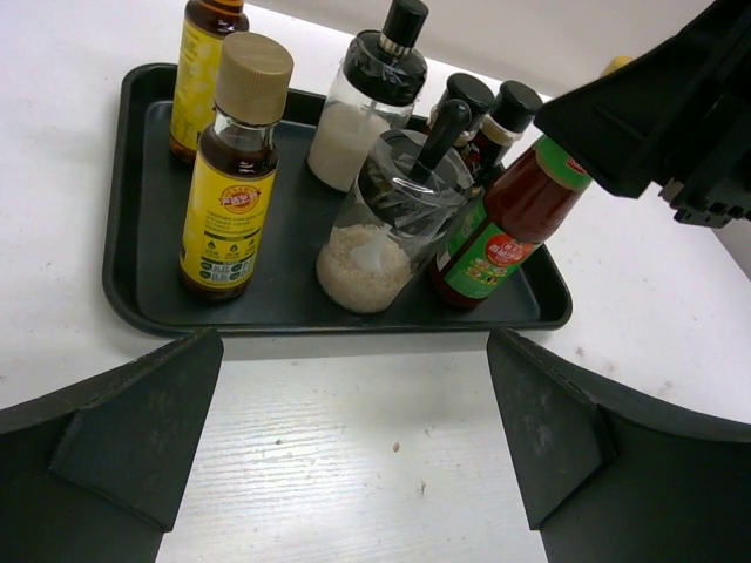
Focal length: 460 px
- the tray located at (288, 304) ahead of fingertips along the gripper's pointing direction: 10.1 cm
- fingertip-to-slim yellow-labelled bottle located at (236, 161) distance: 10.7 cm
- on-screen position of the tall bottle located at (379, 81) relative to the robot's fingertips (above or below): above
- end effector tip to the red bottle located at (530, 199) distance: 18.0 cm
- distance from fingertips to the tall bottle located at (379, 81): 22.0 cm
